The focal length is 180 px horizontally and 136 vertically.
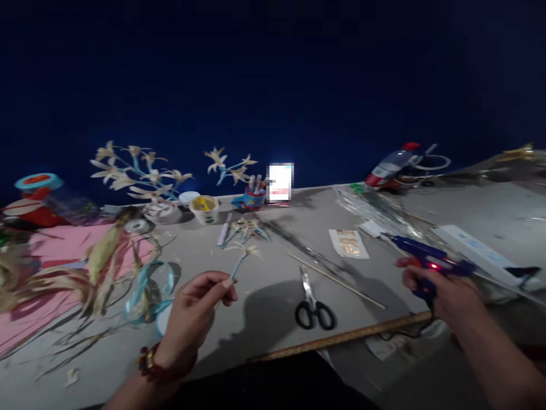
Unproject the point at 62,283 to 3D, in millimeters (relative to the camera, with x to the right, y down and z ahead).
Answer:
(-419, 209, 293)

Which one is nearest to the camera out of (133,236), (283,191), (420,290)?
(420,290)

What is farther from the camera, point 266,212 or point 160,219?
point 266,212

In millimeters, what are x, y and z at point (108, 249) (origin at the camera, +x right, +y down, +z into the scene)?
(-378, 137, 355)

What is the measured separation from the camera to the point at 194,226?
0.47m

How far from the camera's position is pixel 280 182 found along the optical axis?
552mm

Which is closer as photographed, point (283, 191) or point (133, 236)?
point (133, 236)

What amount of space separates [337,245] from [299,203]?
20.0cm

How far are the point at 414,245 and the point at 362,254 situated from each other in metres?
0.16

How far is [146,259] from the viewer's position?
14.71 inches

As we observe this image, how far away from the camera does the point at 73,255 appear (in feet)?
1.11

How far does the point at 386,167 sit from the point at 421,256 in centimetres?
41.4

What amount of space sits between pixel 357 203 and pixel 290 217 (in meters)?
0.24

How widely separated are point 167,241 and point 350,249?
1.549ft

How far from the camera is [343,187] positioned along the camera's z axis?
0.70 m

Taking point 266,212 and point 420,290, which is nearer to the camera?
point 420,290

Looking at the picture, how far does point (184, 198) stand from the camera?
1.568 feet

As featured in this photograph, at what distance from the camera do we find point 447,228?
23.63 inches

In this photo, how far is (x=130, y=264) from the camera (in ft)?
1.18

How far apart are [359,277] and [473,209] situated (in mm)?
570

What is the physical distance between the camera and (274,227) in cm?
51.2

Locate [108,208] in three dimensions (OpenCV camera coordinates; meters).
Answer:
(-0.470, 0.014, 0.440)

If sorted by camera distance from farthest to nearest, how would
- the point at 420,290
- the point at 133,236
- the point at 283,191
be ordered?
the point at 283,191 → the point at 133,236 → the point at 420,290
